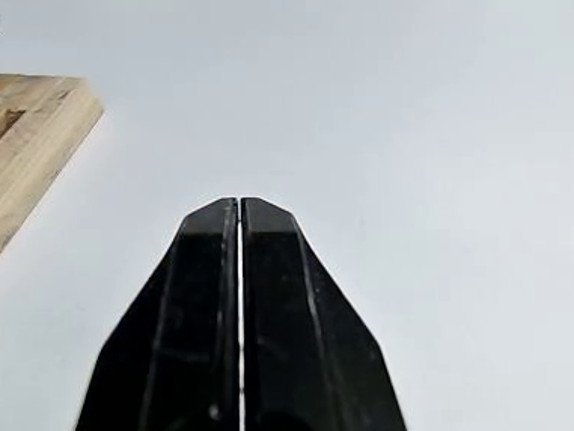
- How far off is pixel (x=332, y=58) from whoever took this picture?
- around 292 mm
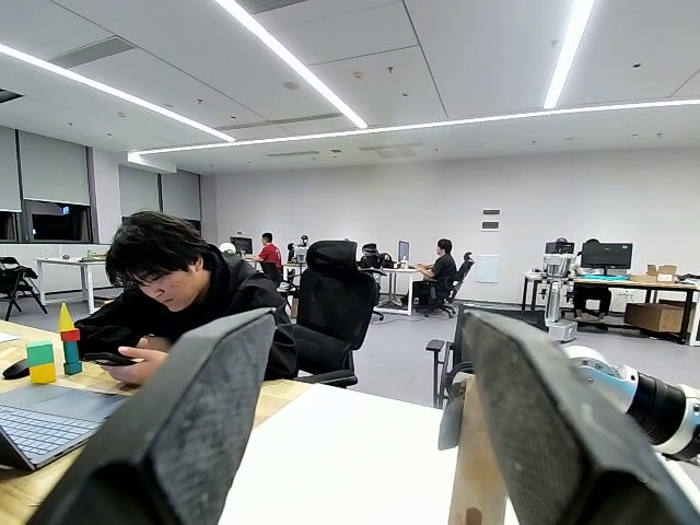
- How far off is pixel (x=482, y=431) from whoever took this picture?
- around 246 mm
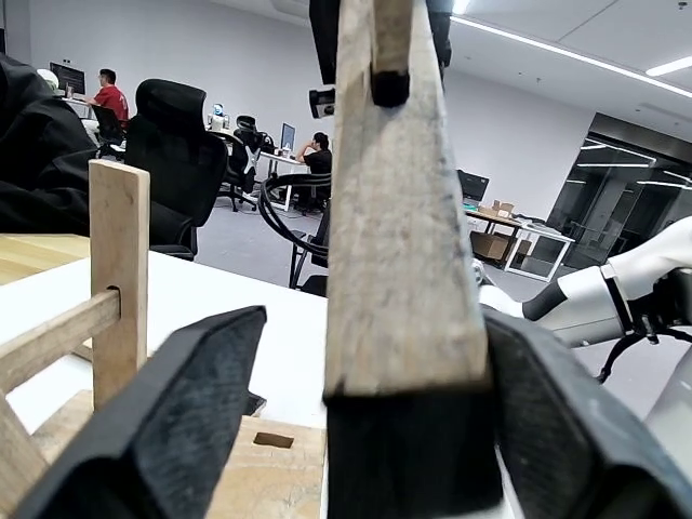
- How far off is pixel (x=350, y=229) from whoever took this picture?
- around 88 mm
